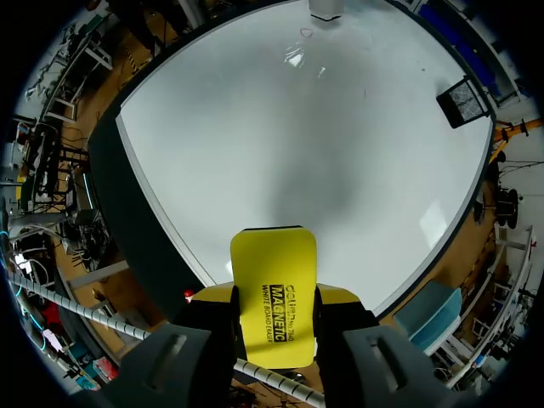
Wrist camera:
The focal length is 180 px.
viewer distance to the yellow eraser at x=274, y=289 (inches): 3.6
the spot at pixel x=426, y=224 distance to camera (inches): 7.8
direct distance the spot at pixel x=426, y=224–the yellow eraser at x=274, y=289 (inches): 9.9
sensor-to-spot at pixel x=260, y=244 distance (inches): 3.6
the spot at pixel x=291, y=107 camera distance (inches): 8.1
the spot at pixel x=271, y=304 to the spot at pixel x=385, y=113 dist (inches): 10.8
